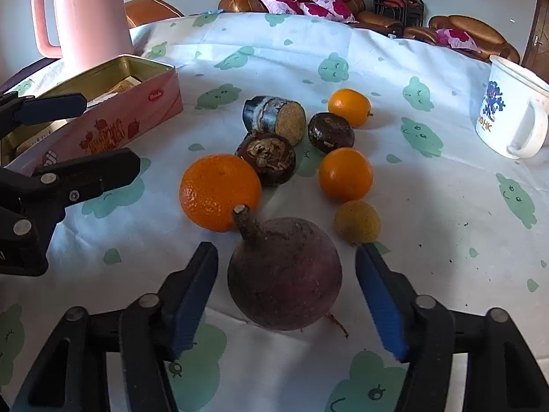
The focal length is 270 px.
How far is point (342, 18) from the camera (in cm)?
254.3
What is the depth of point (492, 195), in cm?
18.6
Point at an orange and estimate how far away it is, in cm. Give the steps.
Pixel: (219, 182)
Edge pixels: (190, 219), (247, 163)
Size in the image = √((247 − 190)² + (219 − 163)²) = 80 px
Real size ≈ 4.5 cm
Depth = focal length × real size ÷ size in the image = 270 × 4.5 ÷ 80 = 15.2 cm
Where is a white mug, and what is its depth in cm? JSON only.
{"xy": [506, 129], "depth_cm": 21.9}
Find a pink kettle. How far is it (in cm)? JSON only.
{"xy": [89, 9], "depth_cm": 27.9}
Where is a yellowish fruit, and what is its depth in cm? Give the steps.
Pixel: (356, 222)
Edge pixels: (334, 225), (380, 218)
Size in the image = √((380 − 334)² + (225 − 218)²) = 47 px
Real size ≈ 2.7 cm
Depth = focal length × real size ÷ size in the image = 270 × 2.7 ÷ 47 = 15.5 cm
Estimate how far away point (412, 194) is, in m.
0.183
